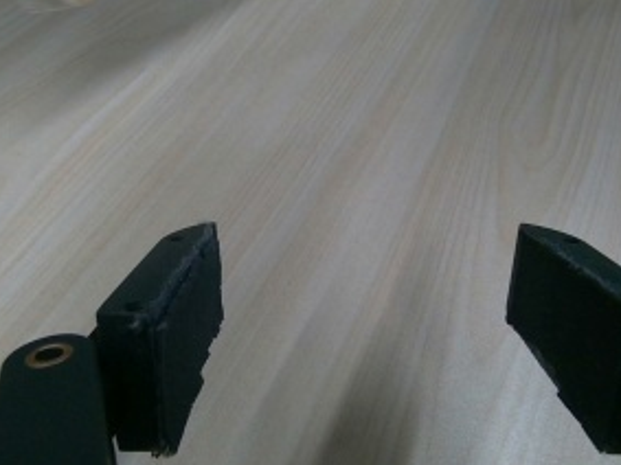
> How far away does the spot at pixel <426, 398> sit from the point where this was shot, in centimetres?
Its depth is about 13.3 cm.
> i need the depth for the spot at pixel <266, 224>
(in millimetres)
Looks like 162 mm.
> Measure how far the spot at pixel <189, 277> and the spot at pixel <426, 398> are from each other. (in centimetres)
~8.3 cm
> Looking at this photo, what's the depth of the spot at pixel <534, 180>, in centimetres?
Close to 17.7 cm.
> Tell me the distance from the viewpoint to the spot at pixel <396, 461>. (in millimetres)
The camera is 124 mm from the spot at pixel <396, 461>.
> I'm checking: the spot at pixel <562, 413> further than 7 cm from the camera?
Yes
